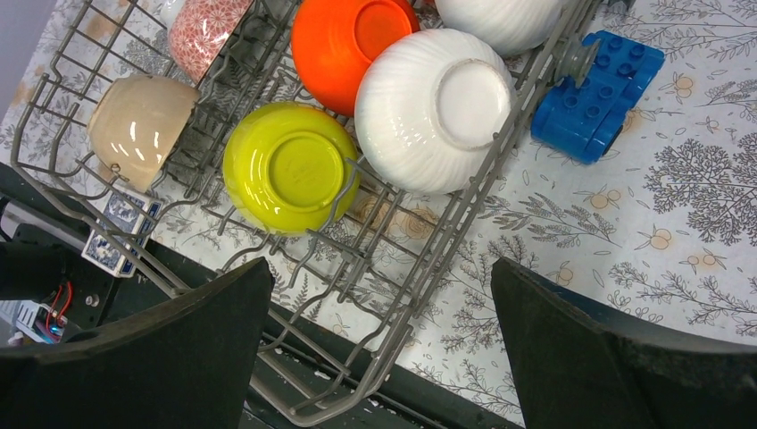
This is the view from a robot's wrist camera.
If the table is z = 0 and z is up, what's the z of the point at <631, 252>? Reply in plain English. The point at <631, 252> is 0.0 centimetres above the table.
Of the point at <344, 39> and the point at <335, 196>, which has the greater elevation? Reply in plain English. Of the point at <344, 39> and the point at <335, 196>, the point at <344, 39> is higher.
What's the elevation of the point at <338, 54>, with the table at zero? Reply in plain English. The point at <338, 54> is 9.0 centimetres above the table.
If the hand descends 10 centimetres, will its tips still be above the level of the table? yep
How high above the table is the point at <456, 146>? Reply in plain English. The point at <456, 146> is 9.1 centimetres above the table.
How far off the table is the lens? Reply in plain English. The lens's height over the table is 31.8 centimetres.
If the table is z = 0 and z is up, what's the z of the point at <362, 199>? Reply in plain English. The point at <362, 199> is 0.0 centimetres above the table.
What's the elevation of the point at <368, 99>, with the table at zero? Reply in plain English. Measured up from the table, the point at <368, 99> is at 9.7 centimetres.
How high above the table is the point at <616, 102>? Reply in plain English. Measured up from the table, the point at <616, 102> is at 2.7 centimetres.
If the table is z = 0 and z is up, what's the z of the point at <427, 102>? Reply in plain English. Measured up from the table, the point at <427, 102> is at 10.5 centimetres.
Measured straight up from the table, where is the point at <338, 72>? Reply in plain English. Relative to the table, the height of the point at <338, 72> is 8.1 centimetres.
